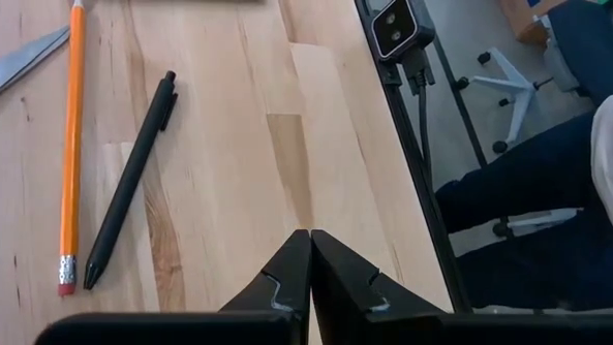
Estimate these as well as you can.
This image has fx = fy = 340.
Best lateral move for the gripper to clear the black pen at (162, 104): right.
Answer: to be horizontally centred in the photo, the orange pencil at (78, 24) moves right.
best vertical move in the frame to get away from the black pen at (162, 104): down
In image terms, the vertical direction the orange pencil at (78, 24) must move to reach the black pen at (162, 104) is down.
